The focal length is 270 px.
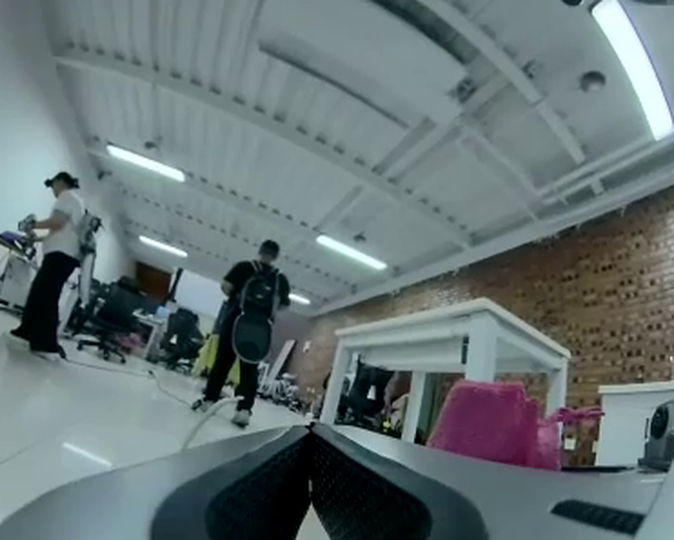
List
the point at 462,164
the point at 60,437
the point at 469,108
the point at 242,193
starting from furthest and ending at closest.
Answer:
1. the point at 242,193
2. the point at 462,164
3. the point at 469,108
4. the point at 60,437

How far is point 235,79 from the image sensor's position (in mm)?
2341

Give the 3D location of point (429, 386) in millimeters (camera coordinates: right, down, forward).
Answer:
(1044, 1266, 2854)

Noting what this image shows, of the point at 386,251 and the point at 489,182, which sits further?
the point at 386,251

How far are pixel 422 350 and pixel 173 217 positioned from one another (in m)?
5.770

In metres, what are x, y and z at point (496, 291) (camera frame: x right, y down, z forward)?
(1.891, 0.235, 3.074)

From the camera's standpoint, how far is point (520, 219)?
10.559 feet

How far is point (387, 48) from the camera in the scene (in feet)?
5.317

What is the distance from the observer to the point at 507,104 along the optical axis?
2.024 metres

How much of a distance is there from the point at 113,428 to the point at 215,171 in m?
3.603

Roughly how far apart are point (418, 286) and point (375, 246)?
97.8cm

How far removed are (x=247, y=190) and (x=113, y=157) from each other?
7.607ft

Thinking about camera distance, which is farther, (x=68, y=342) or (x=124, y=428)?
(x=68, y=342)

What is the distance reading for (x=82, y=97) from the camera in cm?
242.1

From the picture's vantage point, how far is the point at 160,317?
4985 millimetres

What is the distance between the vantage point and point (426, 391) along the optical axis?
2.811m

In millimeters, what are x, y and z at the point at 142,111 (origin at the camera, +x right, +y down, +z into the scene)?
(-2361, -2048, 2717)

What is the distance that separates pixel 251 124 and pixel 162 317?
4.444 meters

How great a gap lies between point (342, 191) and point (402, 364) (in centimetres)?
295.3

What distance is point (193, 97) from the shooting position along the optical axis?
2.371 m

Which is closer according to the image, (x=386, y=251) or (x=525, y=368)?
(x=525, y=368)

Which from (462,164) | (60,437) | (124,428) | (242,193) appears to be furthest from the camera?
(242,193)

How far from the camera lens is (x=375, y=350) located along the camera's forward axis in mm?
1127
